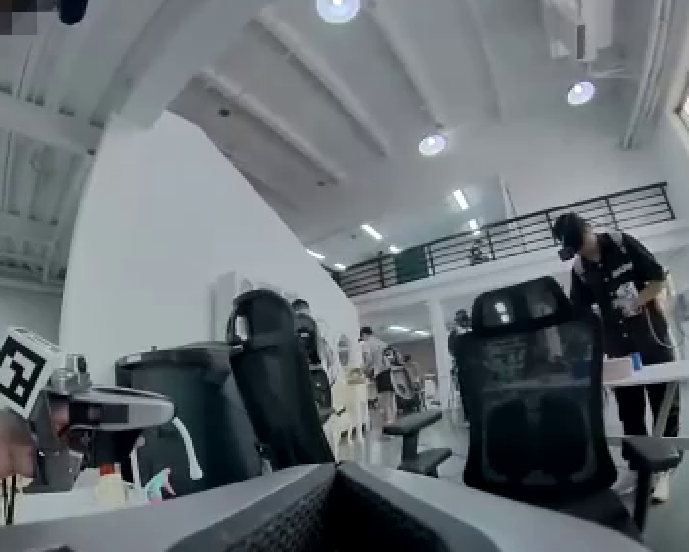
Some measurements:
The z-distance from the camera to the surface at (596, 478) is 0.60 meters.
Of the surface at (312, 73) and the surface at (204, 470), nearest the camera position is the surface at (204, 470).
In camera coordinates, the surface at (149, 73) has a depth of 1.20 meters.
The estimated depth of the surface at (457, 163) from the camera is 6.10 meters.
